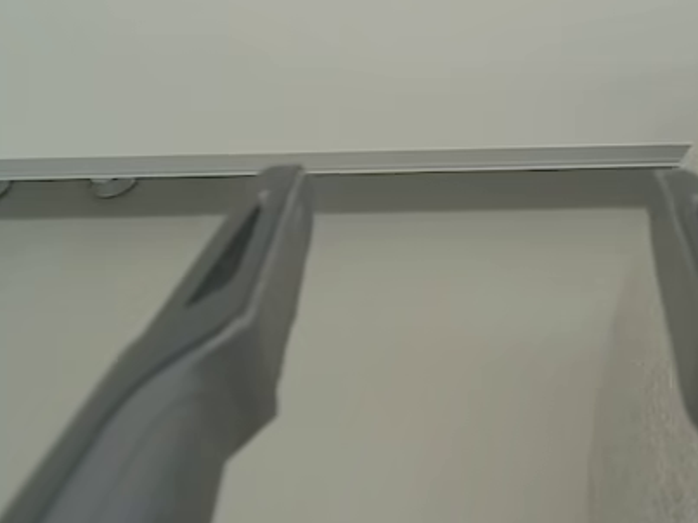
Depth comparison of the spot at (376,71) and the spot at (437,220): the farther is the spot at (437,220).
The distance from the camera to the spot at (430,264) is 628 mm.
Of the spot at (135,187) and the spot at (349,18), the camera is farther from the spot at (135,187).
